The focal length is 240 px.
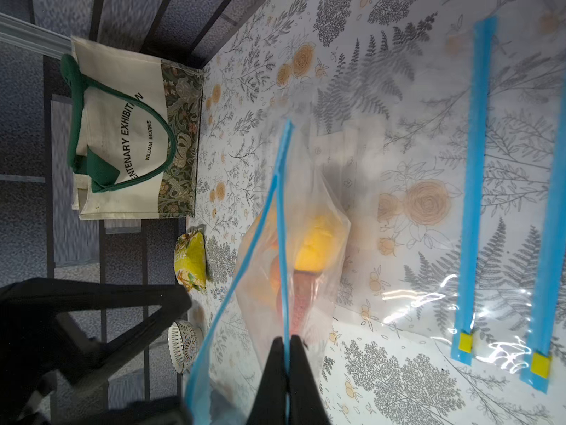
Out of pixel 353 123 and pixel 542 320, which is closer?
pixel 542 320

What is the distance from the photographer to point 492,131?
0.193m

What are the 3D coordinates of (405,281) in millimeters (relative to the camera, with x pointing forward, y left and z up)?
(242, -125, -66)

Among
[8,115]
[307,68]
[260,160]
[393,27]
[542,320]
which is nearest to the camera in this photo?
[542,320]

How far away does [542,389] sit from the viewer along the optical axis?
172 mm

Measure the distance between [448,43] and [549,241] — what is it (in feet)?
0.569

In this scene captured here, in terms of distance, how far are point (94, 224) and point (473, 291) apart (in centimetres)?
74.2

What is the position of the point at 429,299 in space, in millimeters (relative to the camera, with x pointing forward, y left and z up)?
(226, -140, -78)

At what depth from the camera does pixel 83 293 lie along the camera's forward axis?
13.1 cm

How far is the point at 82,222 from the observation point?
575 millimetres

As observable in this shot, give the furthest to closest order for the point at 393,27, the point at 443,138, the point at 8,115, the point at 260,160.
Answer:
the point at 8,115 > the point at 260,160 > the point at 393,27 > the point at 443,138

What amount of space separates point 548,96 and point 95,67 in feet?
2.085

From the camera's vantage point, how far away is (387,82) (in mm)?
255

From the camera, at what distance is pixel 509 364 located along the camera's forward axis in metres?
0.185

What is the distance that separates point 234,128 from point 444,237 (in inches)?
15.76

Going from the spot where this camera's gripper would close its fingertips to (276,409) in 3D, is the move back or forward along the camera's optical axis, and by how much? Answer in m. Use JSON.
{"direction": "back", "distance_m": 0.033}

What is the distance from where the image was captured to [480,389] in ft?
0.650

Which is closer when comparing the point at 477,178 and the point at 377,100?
the point at 477,178

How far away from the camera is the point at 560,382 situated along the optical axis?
0.543ft

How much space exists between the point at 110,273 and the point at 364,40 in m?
0.715

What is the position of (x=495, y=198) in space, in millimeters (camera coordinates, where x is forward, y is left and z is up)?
(192, -172, 11)

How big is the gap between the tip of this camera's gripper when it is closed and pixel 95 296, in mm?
114

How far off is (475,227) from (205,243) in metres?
0.521

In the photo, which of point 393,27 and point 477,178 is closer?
point 477,178

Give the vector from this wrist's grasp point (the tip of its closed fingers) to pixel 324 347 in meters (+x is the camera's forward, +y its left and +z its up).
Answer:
(0.193, -0.050, -0.102)

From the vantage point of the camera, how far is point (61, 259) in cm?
55.0

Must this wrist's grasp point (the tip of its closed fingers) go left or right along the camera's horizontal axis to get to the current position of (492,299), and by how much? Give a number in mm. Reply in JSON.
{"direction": "right", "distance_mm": 170}
